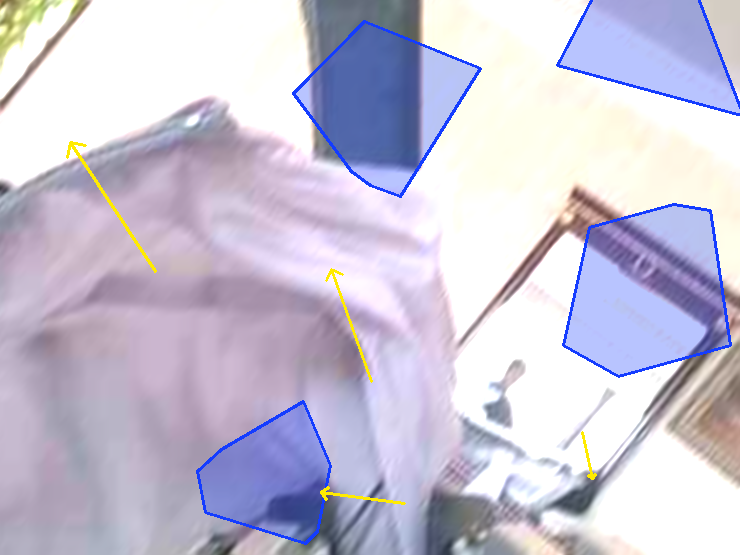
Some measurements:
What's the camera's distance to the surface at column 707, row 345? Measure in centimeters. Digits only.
355
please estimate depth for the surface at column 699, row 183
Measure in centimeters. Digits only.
375
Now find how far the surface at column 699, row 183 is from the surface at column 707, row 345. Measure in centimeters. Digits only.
61
